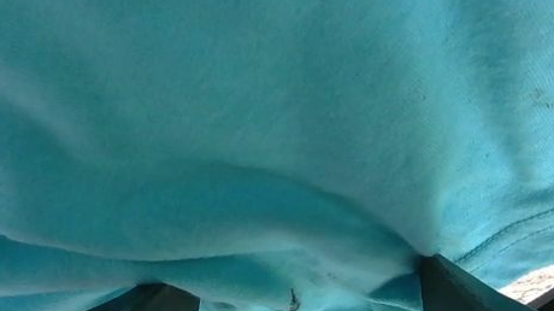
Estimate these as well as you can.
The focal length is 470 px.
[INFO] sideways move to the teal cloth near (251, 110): left by 11 millimeters
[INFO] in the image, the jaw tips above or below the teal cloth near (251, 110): below
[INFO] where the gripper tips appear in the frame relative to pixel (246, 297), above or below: above
